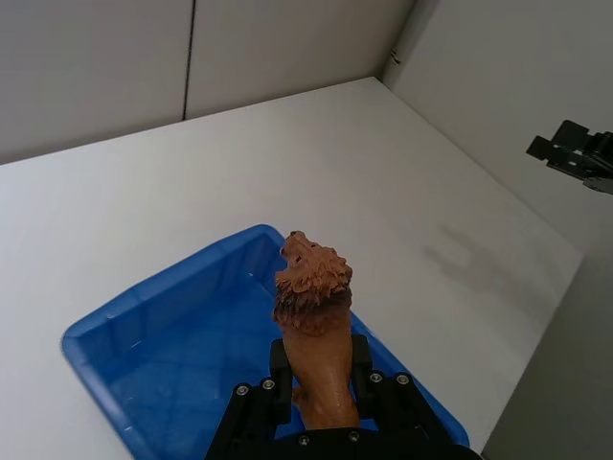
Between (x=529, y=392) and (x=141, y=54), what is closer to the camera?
(x=141, y=54)

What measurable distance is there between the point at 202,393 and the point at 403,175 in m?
0.418

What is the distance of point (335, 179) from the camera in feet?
1.708

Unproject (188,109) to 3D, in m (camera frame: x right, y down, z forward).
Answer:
(-0.161, -0.154, 0.505)

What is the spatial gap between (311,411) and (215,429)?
0.549ft

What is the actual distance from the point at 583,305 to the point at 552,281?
15.6cm

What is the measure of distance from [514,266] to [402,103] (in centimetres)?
38.0

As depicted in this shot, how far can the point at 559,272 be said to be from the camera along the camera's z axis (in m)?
0.551

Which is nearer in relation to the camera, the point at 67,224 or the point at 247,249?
the point at 247,249

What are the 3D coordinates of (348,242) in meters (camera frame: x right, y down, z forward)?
(0.048, 0.022, 0.451)

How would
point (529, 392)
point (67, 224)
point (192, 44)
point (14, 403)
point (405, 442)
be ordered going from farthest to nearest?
point (529, 392) > point (192, 44) > point (67, 224) > point (14, 403) > point (405, 442)

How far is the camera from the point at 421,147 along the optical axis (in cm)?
65.2

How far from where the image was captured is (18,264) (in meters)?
0.315

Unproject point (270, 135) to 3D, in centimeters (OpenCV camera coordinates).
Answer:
(-5.3, -12.6, 53.6)

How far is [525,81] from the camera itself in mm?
587

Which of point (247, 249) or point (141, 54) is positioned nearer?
point (247, 249)

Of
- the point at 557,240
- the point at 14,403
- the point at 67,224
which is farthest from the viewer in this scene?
the point at 557,240

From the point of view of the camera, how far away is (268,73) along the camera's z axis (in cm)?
56.4

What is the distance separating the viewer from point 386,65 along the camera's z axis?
29.87 inches

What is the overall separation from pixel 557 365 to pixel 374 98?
60.4 centimetres

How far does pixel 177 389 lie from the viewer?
29.2cm

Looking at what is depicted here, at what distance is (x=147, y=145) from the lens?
1.469 ft

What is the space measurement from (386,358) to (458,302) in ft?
0.620
